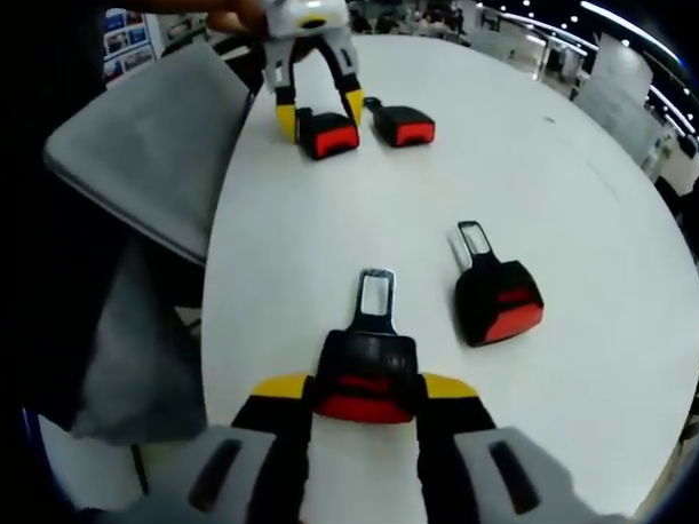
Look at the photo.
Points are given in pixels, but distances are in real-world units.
How far is point [492, 190] to point [209, 212]? Tell me briefly.
Going straight from point [492, 190] to point [209, 212] covers 28.7 centimetres.
Depth estimate for point [282, 314], please. Tell me briefly.
The photo places point [282, 314] at a depth of 14.9 centimetres.
How far away does point [530, 382] sit from the point where this was shot? Tell me briefly.
The camera depth at point [530, 382] is 11.1 centimetres.
From where this photo was taken, how far away is point [316, 288]? Use a full sentence.
From where the picture was taken, point [316, 288] is about 15.7 centimetres away.
